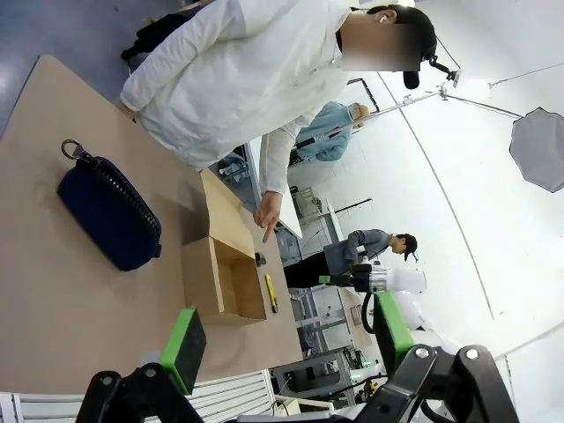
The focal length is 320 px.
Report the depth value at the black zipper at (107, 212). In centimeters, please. Roughly 46.8cm.
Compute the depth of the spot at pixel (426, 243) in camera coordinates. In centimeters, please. Roughly 407.9cm.
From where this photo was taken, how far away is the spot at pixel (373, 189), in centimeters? Roughly 457.7cm.
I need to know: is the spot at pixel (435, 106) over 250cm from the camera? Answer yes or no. Yes.
